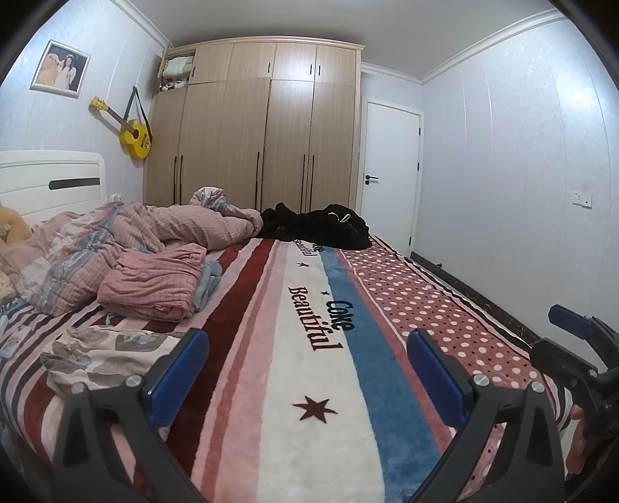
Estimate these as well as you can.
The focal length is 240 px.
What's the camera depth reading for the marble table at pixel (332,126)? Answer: The camera can't see the marble table from here.
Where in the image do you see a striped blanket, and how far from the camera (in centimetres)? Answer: (271,309), 53 cm
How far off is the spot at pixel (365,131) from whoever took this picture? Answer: 247 cm
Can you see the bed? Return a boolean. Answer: true
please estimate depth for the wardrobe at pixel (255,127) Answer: 187 cm
